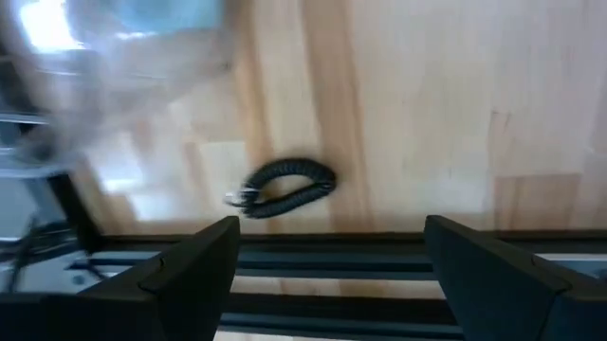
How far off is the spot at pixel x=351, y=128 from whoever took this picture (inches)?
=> About 6.5 in from the camera.
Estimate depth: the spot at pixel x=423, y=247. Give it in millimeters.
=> Roughly 173 mm.
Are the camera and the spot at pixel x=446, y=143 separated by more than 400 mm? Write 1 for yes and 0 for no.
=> 0
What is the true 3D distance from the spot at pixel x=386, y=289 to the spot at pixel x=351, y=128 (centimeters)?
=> Roughly 11.3 cm in a straight line.
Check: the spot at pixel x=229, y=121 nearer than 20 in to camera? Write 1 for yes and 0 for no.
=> 1
